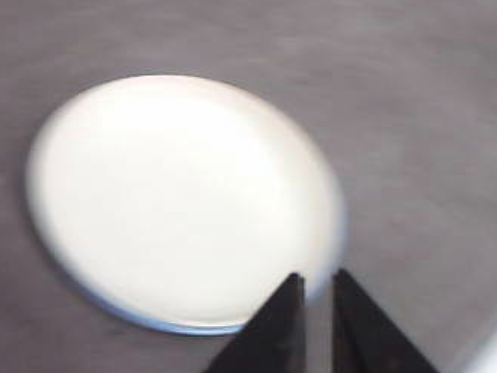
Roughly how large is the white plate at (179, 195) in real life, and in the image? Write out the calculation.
Real span ≈ 22.2 cm
Edges: (29, 204), (342, 204)
Span in pixels = 342 - 29 = 313 px
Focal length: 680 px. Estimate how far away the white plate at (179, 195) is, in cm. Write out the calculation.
Distance = focal length * real span / span in pixels = 680 * 22.2 / 313 = 48.2 cm
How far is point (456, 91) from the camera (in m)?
0.67
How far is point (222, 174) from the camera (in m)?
0.51
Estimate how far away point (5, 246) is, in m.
0.43
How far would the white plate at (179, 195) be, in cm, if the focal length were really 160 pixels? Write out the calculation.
Distance = focal length * real span / span in pixels = 160 * 22.2 / 313 = 11.3 cm
